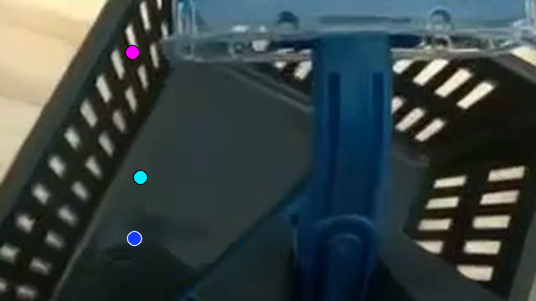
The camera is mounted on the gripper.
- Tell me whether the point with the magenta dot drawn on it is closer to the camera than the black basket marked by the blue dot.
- Yes.
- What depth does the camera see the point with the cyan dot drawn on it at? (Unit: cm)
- 19 centimetres.
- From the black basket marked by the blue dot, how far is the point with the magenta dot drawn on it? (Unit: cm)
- 5 centimetres.
